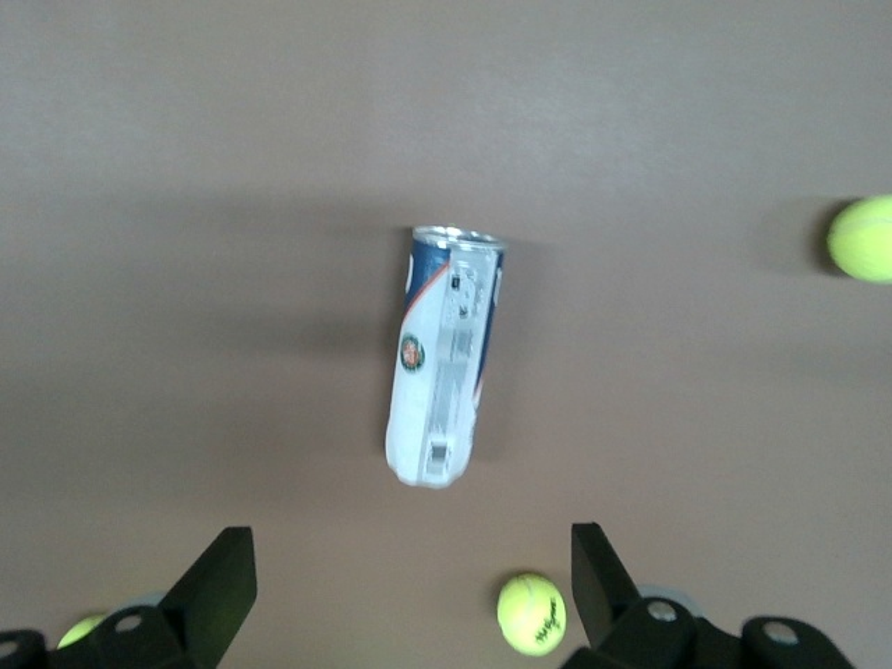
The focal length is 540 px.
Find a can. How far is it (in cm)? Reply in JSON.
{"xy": [449, 356], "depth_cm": 41.6}
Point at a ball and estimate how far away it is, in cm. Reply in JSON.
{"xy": [530, 615], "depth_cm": 51.2}
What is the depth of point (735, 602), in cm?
56.7
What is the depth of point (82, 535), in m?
0.56
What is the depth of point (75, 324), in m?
0.49
